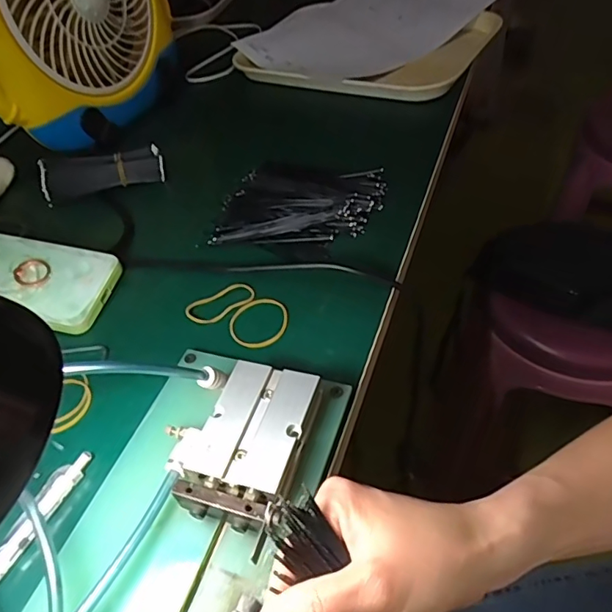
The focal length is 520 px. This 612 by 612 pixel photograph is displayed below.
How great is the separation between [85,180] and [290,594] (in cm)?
45.8

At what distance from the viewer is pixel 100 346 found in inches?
15.25

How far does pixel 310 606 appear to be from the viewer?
0.702 feet

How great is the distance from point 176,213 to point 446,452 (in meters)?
0.64

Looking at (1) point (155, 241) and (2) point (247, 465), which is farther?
(1) point (155, 241)

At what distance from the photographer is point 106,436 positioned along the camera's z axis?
0.33 m

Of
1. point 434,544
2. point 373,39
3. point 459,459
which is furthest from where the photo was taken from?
point 459,459

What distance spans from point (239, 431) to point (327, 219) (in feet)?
0.69

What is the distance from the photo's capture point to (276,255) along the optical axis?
433mm

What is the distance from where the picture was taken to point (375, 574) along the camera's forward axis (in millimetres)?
216

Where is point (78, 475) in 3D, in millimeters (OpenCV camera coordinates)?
(-135, 101, 311)

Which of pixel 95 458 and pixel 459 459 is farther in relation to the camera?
pixel 459 459

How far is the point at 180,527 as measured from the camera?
0.28 meters

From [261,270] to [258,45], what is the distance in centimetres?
43.0

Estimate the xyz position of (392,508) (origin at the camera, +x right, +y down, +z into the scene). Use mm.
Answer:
(40, 92, 239)

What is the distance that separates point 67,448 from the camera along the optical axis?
0.33 m

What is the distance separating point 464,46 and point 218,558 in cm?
62.8

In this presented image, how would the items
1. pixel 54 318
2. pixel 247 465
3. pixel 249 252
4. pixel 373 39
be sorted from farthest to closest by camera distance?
pixel 373 39, pixel 249 252, pixel 54 318, pixel 247 465

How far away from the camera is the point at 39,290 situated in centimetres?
41.3

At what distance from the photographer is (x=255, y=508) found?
259 millimetres

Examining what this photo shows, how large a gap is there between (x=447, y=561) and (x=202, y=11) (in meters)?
0.87

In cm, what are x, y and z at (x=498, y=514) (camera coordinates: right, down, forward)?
(9.0, 9.8, 24.5)

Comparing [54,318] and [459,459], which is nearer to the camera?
[54,318]
